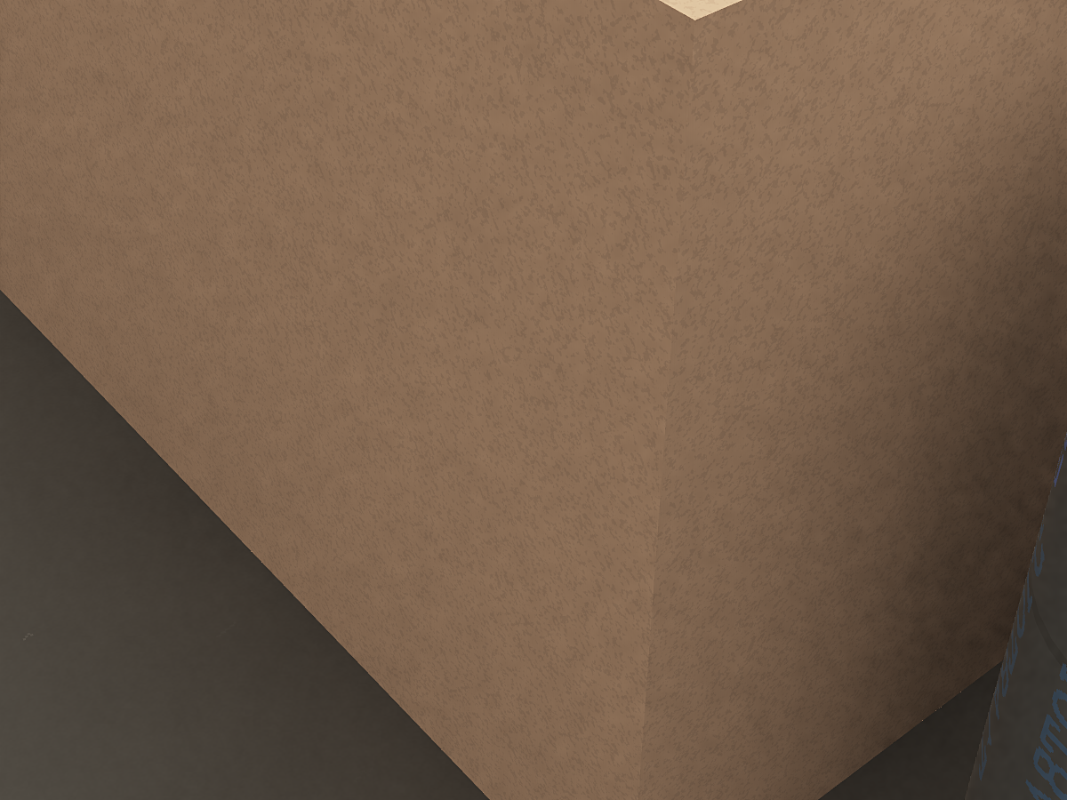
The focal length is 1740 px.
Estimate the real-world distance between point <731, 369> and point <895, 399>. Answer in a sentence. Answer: I'd say 43 mm.
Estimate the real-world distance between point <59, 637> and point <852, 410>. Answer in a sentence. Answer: I'd say 172 mm.
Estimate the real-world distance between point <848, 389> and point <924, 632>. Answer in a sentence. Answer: I'd say 80 mm.
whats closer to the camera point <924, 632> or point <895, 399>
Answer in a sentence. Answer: Pretty sure it's point <895, 399>.
